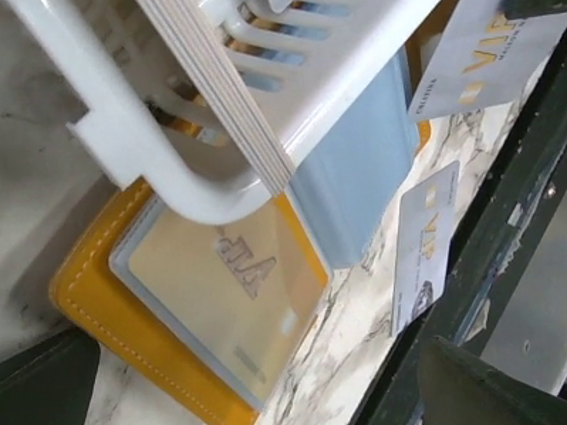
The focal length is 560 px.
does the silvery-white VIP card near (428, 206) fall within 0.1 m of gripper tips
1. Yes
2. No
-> 2. No
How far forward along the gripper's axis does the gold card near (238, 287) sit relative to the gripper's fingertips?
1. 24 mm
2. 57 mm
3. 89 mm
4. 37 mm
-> 1. 24 mm
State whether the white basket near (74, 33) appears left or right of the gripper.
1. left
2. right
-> 1. left
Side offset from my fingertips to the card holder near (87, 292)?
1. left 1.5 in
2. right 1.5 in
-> 1. left 1.5 in
